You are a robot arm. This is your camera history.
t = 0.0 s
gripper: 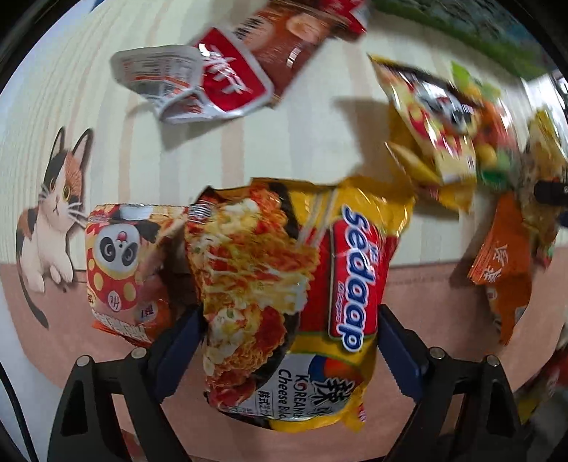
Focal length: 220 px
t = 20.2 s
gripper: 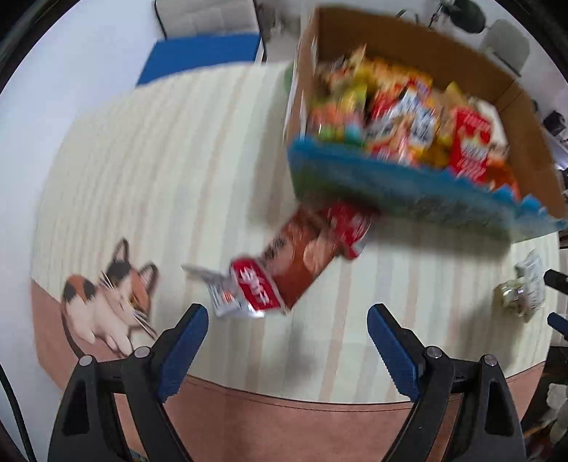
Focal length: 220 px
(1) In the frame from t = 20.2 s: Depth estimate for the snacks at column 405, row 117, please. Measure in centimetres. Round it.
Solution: Roughly 20cm.
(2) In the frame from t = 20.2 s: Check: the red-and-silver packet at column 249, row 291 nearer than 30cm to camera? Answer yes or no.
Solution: Yes.
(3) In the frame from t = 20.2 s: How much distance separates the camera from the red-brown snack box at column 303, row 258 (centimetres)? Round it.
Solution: Roughly 21cm.
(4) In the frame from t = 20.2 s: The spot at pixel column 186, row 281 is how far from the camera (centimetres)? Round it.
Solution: Roughly 23cm.
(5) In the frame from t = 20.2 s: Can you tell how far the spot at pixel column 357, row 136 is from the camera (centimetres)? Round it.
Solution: Roughly 20cm.
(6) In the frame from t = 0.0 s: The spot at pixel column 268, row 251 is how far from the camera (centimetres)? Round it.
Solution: Roughly 9cm.
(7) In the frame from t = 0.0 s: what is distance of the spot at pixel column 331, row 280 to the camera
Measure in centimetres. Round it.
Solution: Roughly 9cm.
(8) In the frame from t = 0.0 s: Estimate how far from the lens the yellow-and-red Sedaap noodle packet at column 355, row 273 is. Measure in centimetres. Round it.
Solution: Roughly 9cm.
